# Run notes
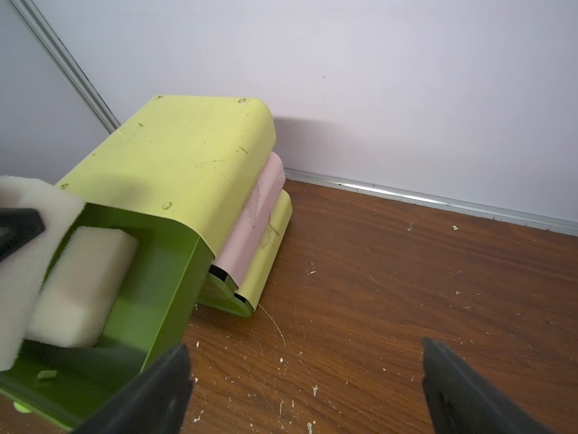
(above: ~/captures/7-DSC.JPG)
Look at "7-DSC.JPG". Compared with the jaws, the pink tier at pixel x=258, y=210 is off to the left.
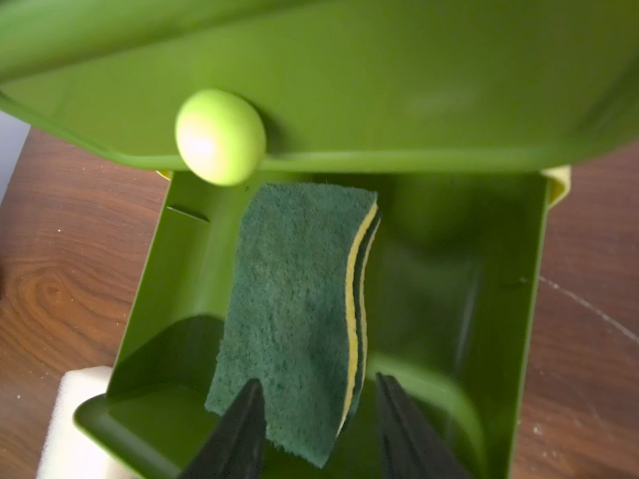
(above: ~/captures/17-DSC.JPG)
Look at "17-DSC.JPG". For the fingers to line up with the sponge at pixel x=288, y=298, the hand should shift 1 cm to the left.
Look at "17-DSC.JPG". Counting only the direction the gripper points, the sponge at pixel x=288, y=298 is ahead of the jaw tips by 4 cm.
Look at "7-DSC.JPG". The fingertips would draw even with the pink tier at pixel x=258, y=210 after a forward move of 25 cm.
